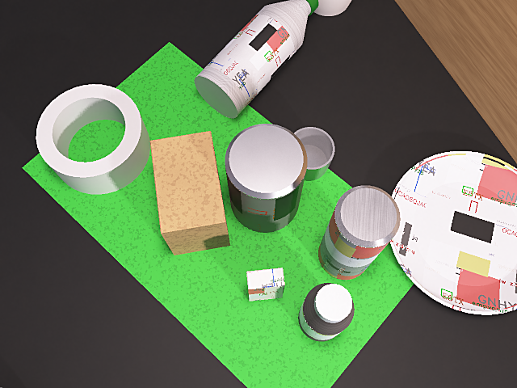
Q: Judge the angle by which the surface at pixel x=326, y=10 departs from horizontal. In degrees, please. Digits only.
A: 79
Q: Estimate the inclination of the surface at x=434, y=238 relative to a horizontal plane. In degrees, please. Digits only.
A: 0
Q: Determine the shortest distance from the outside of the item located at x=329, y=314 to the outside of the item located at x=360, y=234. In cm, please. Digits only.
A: 2
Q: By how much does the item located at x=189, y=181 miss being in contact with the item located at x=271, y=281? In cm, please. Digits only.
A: 5
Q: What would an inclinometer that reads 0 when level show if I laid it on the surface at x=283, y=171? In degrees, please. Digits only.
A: 0
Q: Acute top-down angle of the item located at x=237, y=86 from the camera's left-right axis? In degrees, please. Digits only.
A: 52
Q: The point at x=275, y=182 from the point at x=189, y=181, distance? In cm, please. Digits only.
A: 8
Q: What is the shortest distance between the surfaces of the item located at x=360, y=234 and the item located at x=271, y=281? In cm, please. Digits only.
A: 5
